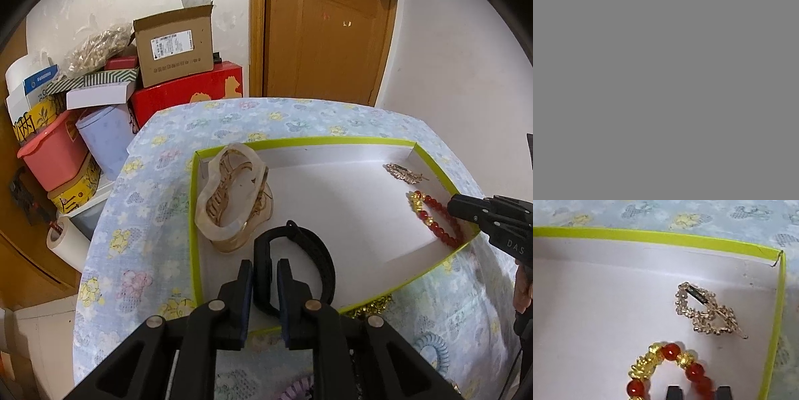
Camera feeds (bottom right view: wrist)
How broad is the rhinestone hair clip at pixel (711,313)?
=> 2.2 centimetres
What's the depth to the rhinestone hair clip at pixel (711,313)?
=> 17.9 centimetres
